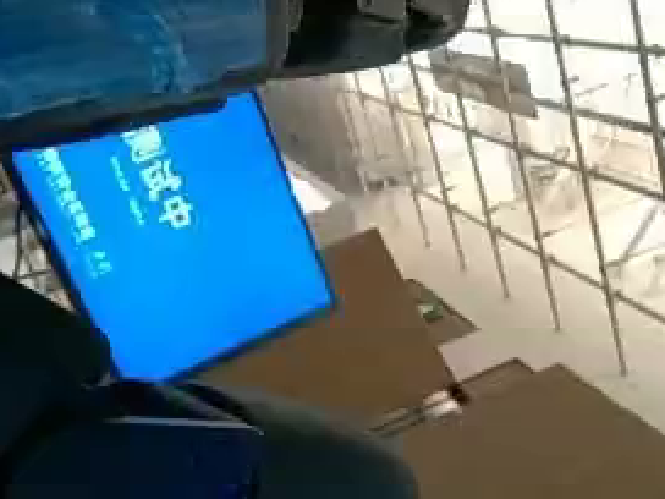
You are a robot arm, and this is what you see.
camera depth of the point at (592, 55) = 414.0 centimetres
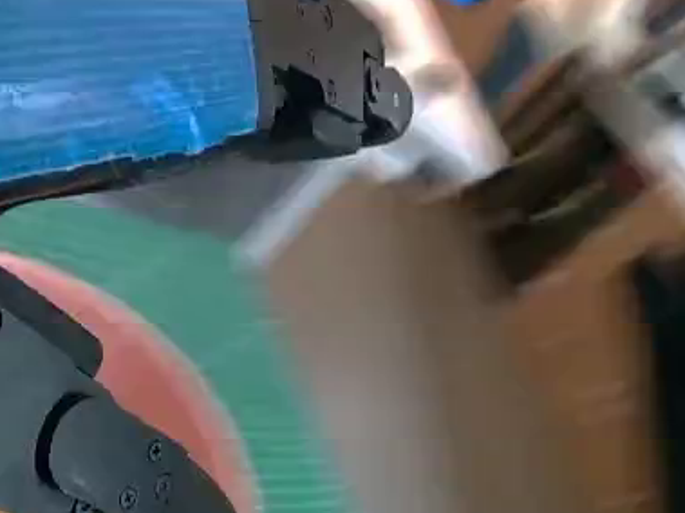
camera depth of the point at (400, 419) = 203.0 centimetres
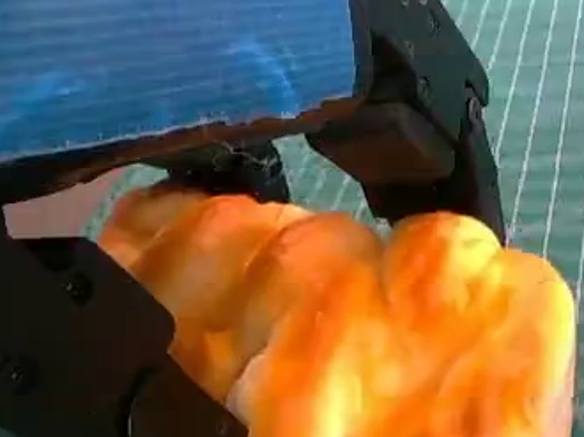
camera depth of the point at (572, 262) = 17.7 centimetres
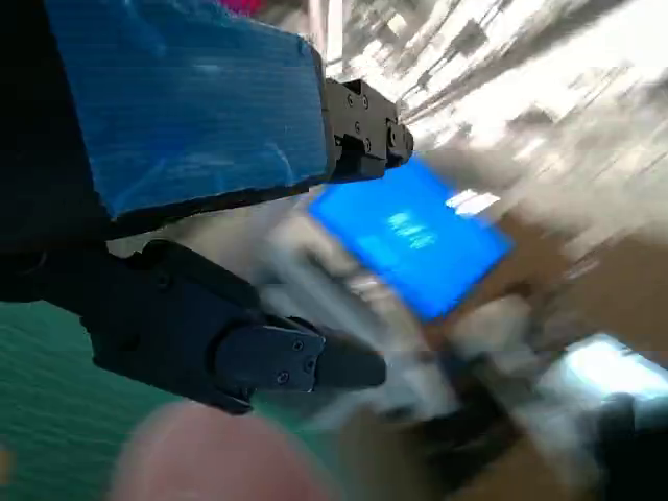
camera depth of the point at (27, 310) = 36.9 centimetres
